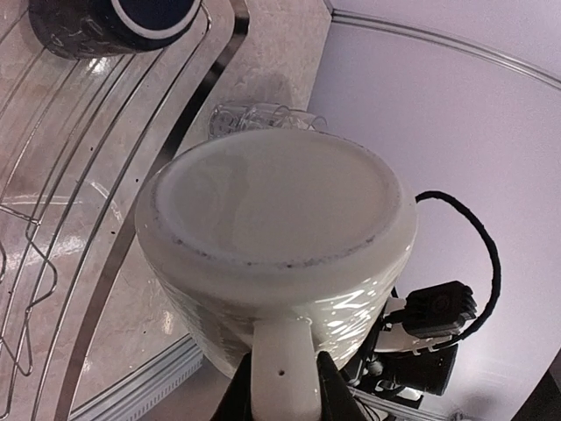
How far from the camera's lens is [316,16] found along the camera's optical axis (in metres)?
0.57

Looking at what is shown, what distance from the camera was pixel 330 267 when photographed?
86 millimetres

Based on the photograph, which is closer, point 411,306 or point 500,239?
point 411,306

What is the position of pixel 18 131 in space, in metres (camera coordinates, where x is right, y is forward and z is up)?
(-0.195, 0.166, 0.060)

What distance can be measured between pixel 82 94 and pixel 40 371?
11.13 inches

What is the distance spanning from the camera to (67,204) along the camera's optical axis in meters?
0.23

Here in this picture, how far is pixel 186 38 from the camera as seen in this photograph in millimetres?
293

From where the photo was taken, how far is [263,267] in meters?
0.09

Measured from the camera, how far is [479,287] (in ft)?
2.17

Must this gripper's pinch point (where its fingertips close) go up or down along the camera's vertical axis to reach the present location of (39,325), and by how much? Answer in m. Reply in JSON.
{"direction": "down", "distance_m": 0.061}

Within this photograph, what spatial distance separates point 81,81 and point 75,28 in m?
0.10

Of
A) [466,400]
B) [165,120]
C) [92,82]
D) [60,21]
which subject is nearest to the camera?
[60,21]

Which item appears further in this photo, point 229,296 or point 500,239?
point 500,239

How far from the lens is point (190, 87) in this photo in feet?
1.09

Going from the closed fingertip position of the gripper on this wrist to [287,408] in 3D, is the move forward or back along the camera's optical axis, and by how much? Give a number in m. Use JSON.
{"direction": "back", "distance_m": 0.032}

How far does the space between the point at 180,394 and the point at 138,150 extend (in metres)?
0.52

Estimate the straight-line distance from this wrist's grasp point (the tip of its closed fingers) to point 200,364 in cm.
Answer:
61.1

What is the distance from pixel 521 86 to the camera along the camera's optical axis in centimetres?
56.2

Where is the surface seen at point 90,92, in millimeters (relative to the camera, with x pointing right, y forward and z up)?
(-163, 217, 101)

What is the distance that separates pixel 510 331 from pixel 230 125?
84.6 cm

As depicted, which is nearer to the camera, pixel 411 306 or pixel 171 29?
pixel 171 29

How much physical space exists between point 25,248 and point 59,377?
0.561 ft

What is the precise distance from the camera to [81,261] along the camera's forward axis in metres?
0.26

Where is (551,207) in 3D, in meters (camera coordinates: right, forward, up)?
(0.674, 0.567, 0.010)

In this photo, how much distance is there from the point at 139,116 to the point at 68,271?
17.0cm

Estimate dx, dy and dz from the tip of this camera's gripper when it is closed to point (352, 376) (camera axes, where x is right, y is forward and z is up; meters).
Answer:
(0.064, 0.159, -0.102)

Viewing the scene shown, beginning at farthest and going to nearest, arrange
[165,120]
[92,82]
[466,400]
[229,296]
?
[466,400] → [165,120] → [92,82] → [229,296]
